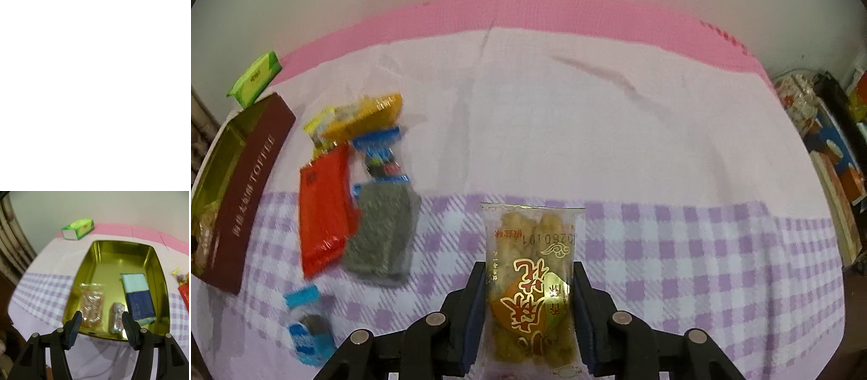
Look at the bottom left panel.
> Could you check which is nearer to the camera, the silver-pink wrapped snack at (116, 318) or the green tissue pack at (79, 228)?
the silver-pink wrapped snack
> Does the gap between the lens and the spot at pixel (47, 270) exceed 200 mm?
yes
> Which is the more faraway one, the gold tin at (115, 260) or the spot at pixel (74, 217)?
the spot at pixel (74, 217)
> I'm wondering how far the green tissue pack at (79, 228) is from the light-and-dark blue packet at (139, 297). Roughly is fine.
34 cm
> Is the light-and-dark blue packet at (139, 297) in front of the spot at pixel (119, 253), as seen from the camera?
yes
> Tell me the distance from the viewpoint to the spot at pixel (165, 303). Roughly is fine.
12 cm
